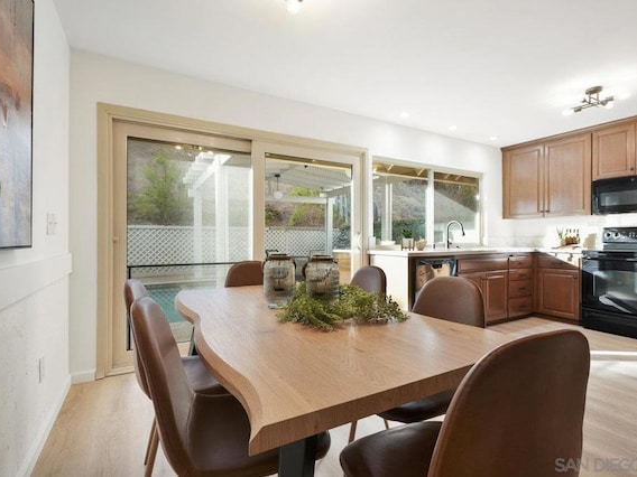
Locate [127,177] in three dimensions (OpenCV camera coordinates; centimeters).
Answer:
(-149, -48, 275)

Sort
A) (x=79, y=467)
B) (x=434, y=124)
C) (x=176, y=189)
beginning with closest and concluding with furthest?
(x=79, y=467) < (x=176, y=189) < (x=434, y=124)

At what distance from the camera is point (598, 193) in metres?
3.82

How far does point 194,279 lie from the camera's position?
3030mm

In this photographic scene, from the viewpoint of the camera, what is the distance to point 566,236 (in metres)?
4.34

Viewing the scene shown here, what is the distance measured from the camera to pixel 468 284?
1490 mm

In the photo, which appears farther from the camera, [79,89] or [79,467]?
[79,89]

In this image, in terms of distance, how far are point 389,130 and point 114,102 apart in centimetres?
271

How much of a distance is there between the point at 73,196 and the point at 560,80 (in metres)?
3.92

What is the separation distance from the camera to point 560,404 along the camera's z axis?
598 mm

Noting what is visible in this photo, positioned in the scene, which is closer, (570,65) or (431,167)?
(570,65)

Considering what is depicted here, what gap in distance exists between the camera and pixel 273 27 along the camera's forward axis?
220cm

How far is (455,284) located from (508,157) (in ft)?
13.7

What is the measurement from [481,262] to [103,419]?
3.66m

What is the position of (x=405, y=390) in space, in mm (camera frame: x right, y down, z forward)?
(178, 311, 694)

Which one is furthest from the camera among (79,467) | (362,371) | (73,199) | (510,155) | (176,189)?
(510,155)

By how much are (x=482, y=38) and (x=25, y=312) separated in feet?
9.77

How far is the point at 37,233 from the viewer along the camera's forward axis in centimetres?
176

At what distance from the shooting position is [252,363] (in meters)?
0.81

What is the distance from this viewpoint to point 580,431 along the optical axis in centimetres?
68

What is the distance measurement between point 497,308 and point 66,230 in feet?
13.8

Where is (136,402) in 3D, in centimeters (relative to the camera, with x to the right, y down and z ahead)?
(-114, 103, 220)

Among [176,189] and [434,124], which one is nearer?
[176,189]
